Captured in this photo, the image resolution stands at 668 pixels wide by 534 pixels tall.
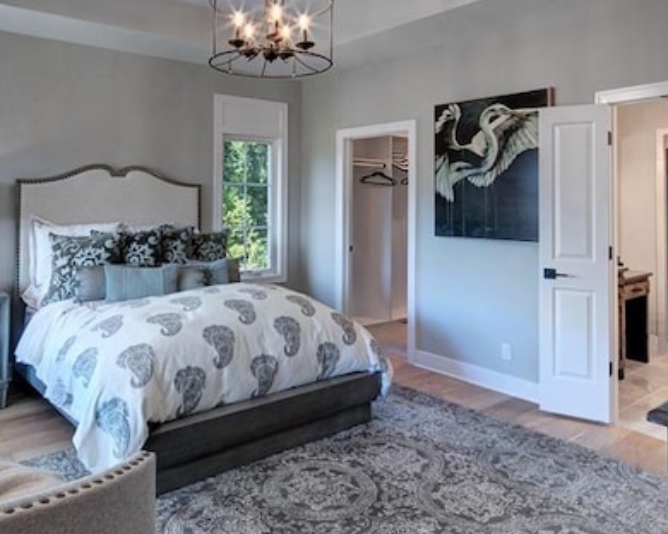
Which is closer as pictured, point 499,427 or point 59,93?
point 499,427

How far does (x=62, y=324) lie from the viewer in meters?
3.43

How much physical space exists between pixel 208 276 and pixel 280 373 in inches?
43.0

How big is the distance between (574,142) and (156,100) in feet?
11.0

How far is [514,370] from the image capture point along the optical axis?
449 cm

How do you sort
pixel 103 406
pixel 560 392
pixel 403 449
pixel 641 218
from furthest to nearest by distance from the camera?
pixel 641 218, pixel 560 392, pixel 403 449, pixel 103 406

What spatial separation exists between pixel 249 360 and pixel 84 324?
99cm

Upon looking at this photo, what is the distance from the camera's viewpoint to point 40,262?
4.23 m

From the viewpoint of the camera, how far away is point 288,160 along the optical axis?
6.14m

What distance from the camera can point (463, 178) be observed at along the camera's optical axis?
4721mm

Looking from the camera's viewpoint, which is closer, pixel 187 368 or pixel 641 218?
pixel 187 368

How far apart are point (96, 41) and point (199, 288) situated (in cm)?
233

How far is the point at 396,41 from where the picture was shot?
4827 mm

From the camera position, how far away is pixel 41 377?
339cm

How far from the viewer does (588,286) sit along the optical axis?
3923 mm

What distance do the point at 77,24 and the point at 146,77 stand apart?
2.86ft

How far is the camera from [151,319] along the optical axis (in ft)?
9.61

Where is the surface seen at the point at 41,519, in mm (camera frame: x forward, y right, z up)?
(1047, -553, -478)

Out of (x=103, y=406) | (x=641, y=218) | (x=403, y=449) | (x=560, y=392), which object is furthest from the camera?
(x=641, y=218)

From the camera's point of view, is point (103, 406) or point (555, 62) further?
point (555, 62)

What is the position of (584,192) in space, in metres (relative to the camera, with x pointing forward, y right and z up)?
(3.92, 1.57, 0.46)

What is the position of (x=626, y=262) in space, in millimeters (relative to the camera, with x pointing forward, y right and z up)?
(6217, 2917, 22)

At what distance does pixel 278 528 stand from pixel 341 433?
109cm
